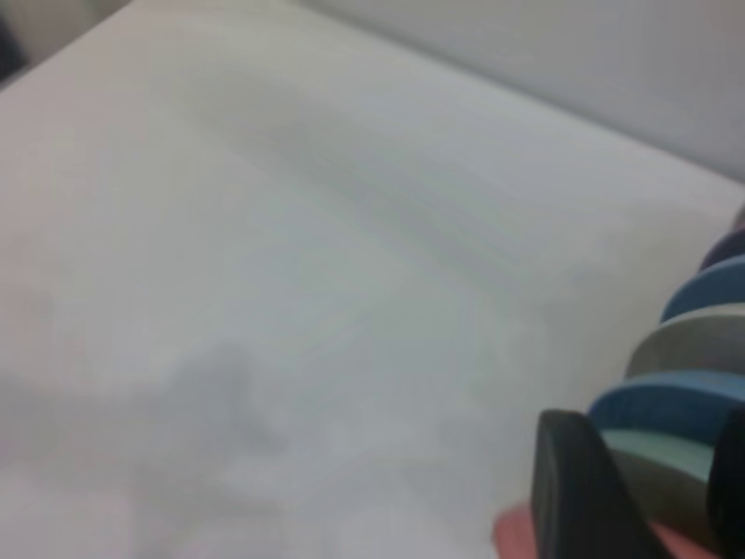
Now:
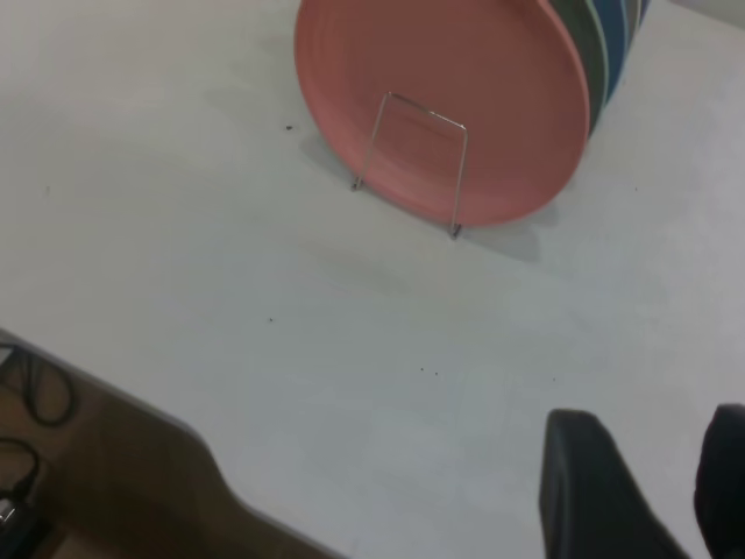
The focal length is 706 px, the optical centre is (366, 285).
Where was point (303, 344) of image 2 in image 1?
out of view
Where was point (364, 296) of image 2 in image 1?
out of view
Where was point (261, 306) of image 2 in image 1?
out of view
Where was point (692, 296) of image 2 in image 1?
out of view
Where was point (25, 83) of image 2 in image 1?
[192, 424]
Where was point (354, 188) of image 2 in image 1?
out of view
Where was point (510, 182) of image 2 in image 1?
out of view
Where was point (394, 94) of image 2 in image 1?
out of view
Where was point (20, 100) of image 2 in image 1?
[183, 450]
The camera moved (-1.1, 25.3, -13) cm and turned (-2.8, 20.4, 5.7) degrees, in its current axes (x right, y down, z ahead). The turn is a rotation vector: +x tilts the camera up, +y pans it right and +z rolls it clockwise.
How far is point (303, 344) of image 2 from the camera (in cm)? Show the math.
In image 1: out of view, so can't triangulate
Estimated depth ≈ 46.6 cm
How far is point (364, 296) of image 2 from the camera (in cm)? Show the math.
In image 1: out of view, so can't triangulate
Estimated depth ≈ 48.8 cm
